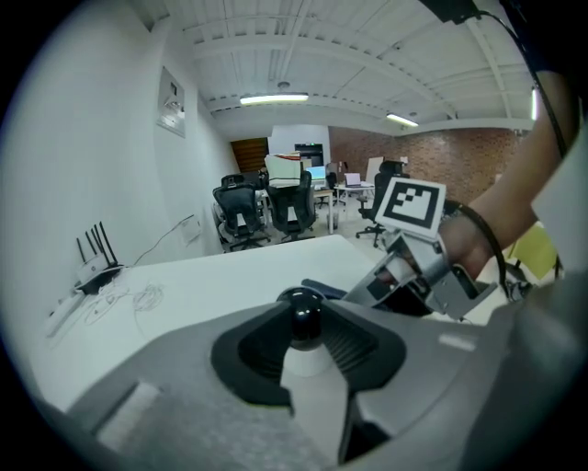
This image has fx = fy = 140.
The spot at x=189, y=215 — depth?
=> 1.075 m
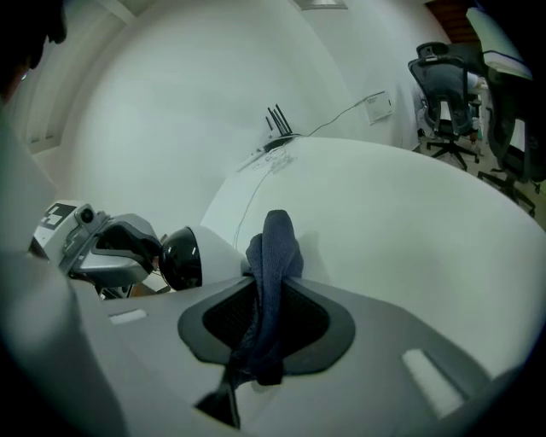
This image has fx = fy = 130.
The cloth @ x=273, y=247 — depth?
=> 0.103 m
